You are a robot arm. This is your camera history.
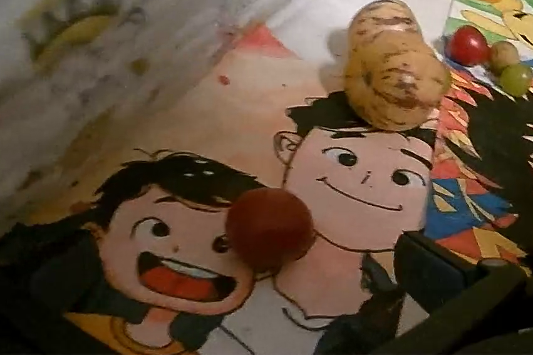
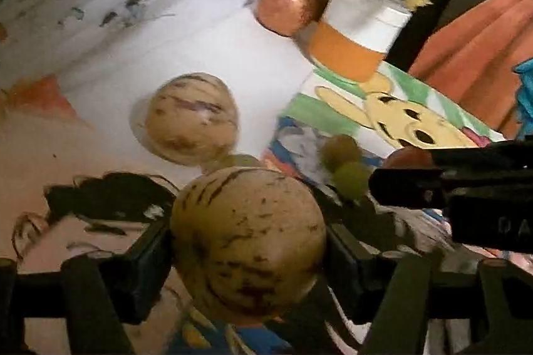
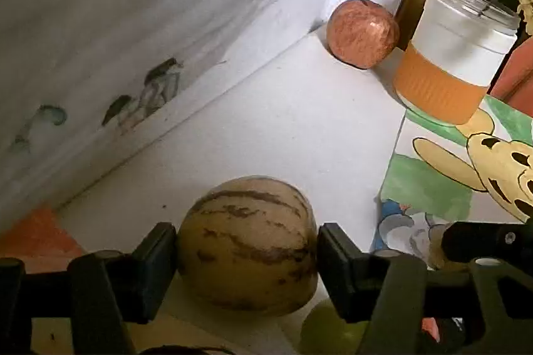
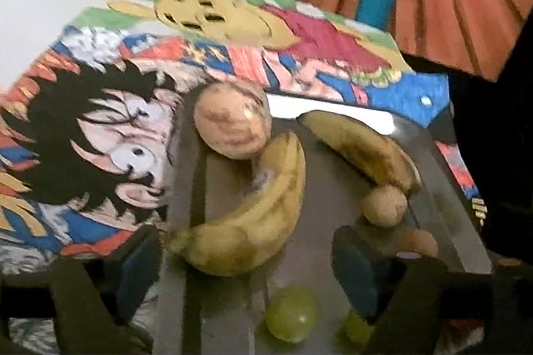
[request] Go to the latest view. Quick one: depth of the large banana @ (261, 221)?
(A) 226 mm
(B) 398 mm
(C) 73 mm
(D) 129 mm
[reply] (A) 226 mm
